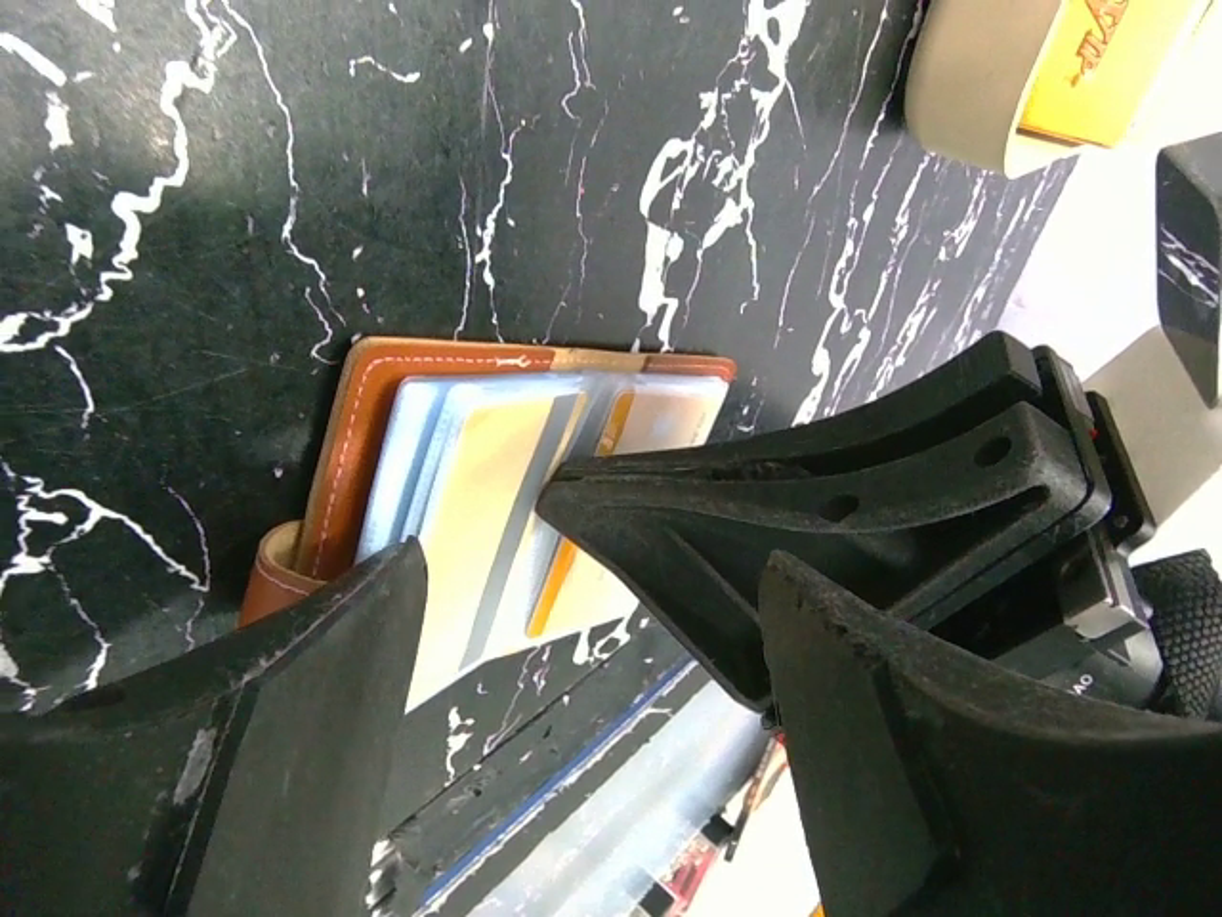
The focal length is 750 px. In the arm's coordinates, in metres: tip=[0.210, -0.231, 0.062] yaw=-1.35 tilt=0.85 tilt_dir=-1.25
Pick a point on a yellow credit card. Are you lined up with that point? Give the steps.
Yellow credit card: at (1110, 48)
Where the gripper would land, going straight down: (459, 466)
Gap right in the image ≈ 0.326 m
Gap up in the image ≈ 0.021 m
Image right, in the arm's axes = (cos(yaw), sin(yaw)) = (cos(-1.35), sin(-1.35)) = (0.219, -0.976)
Image up, in the arm's axes = (-sin(yaw), cos(yaw)) = (0.976, 0.219)
Move = gap right × image right + gap up × image up = 0.326 × (0.219, -0.976) + 0.021 × (0.976, 0.219) = (0.092, -0.314) m
Target = tip + move = (0.210, -0.231) + (0.092, -0.314) = (0.302, -0.545) m
Length of the move = √(0.092² + (-0.314)²) = 0.327 m
Lined up (within 0.02 m)? 0.327 ≥ 0.02, so no
